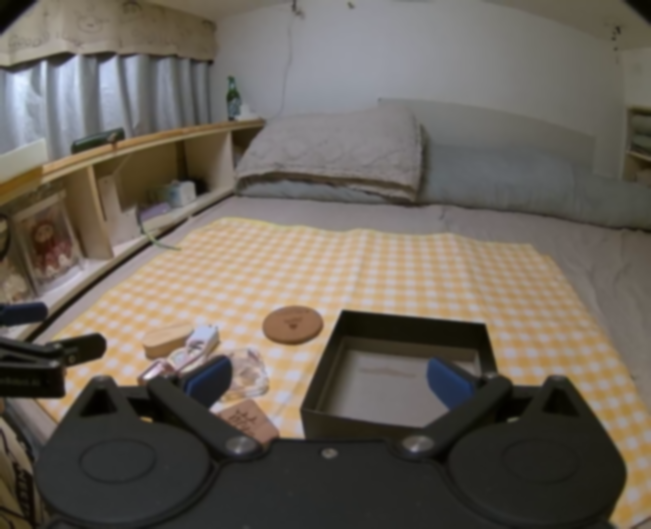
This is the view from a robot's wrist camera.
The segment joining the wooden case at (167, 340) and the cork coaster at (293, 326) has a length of 20.1 cm.
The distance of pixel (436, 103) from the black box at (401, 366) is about 125.5 cm.
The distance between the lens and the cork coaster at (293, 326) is 47.8 cm.
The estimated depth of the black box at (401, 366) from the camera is 39.6 cm.
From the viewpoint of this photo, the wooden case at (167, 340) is 39.9 cm away.
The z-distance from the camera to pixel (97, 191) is 59.7 cm.
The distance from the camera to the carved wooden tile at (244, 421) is 29.9 cm.
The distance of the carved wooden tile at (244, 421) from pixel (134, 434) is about 28.2 cm.
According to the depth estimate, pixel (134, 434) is 5.0 cm from the camera.
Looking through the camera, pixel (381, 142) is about 100.6 cm away.
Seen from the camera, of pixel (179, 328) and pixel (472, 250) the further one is pixel (472, 250).
